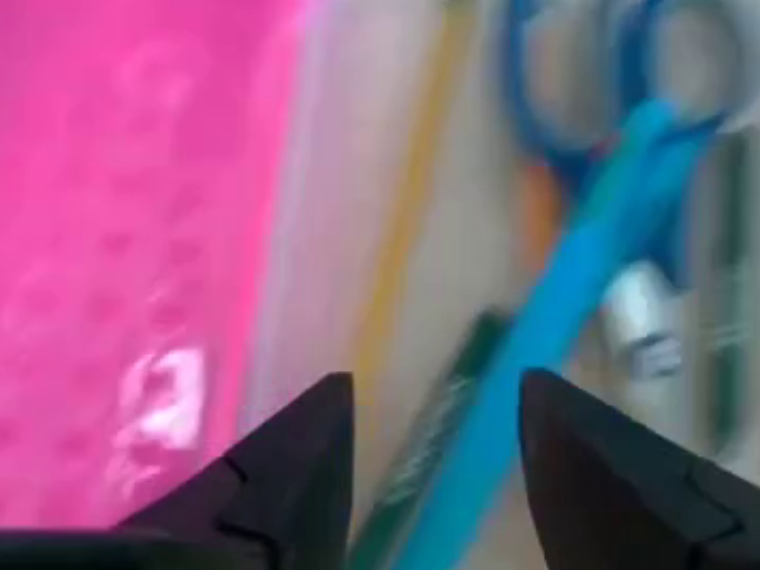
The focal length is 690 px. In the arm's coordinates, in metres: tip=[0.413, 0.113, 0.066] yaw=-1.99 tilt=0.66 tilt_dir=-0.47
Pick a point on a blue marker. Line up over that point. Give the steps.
Blue marker: at (545, 344)
Where the gripper would land: (414, 436)
Gap right in the image ≈ 0.029 m
Gap up in the image ≈ 0.018 m
Image right, in the arm's axes = (cos(yaw), sin(yaw)) = (cos(-1.99), sin(-1.99)) = (-0.407, -0.913)
Image up, in the arm's axes = (-sin(yaw), cos(yaw)) = (0.913, -0.407)
Move = gap right × image right + gap up × image up = 0.029 × (-0.407, -0.913) + 0.018 × (0.913, -0.407) = (0.005, -0.034) m
Goal = tip + move = (0.413, 0.113) + (0.005, -0.034) = (0.418, 0.079) m
Distance to move = √(0.005² + (-0.034)²) = 0.034 m
Lined up to begin with (within 0.02 m)? 0.034 ≥ 0.02, so no
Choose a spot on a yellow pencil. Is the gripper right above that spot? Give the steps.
Yellow pencil: at (406, 195)
Where the gripper would land: (414, 436)
Gap right in the image ≈ -0.001 m
Gap up in the image ≈ 0.061 m
Image right, in the arm's axes = (cos(yaw), sin(yaw)) = (cos(-1.99), sin(-1.99)) = (-0.407, -0.913)
Image up, in the arm's axes = (-sin(yaw), cos(yaw)) = (0.913, -0.407)
Move = gap right × image right + gap up × image up = -0.001 × (-0.407, -0.913) + 0.061 × (0.913, -0.407) = (0.056, -0.024) m
Goal = tip + move = (0.413, 0.113) + (0.056, -0.024) = (0.469, 0.089) m
Distance to move = √(0.056² + (-0.024)²) = 0.061 m
Lined up (within 0.02 m)? 0.061 ≥ 0.02, so no
